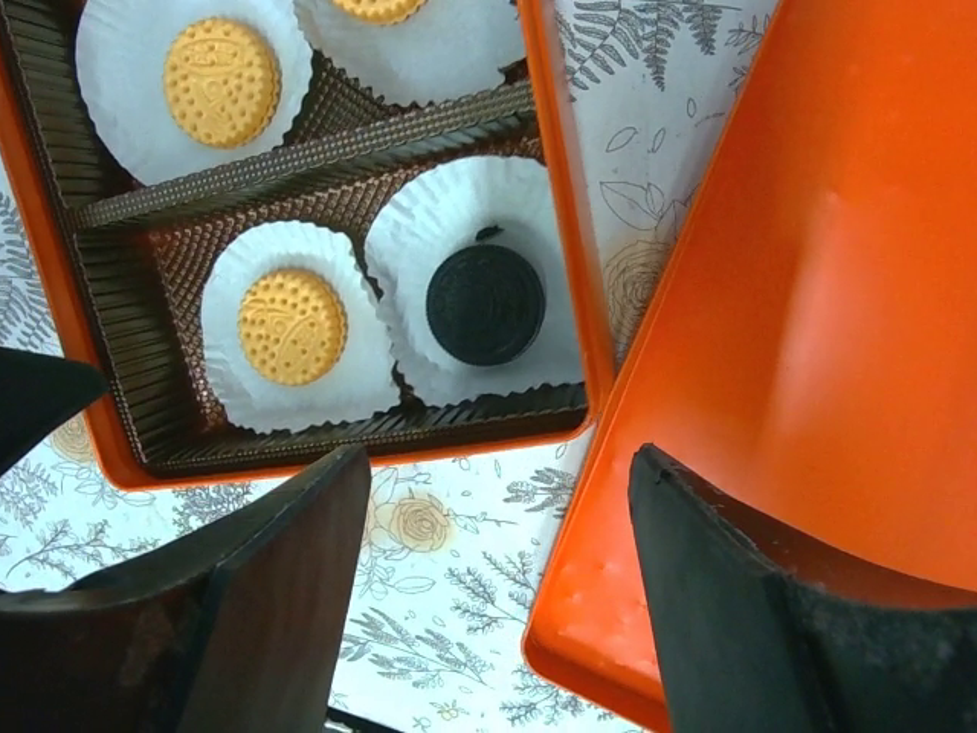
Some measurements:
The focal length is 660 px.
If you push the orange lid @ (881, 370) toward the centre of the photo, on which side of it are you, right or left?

right

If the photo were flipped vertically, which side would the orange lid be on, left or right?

right

